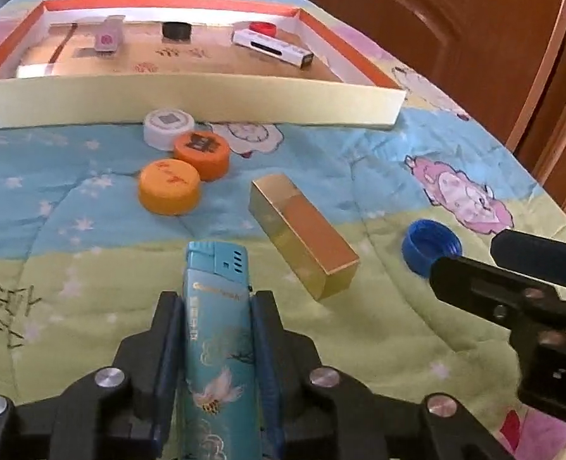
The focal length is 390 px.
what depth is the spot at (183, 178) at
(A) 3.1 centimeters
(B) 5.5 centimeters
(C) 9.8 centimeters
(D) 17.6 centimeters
(D)
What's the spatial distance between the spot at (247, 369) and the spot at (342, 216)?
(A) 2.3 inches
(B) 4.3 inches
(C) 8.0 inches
(B)
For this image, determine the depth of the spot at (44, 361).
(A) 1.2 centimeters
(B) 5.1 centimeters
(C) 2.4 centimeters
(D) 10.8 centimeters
(D)
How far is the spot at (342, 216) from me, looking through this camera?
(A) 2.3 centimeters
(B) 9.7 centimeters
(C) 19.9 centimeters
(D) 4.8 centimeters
(C)
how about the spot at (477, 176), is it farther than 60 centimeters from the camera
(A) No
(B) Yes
(A)
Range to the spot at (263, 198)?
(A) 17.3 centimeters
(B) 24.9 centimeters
(A)
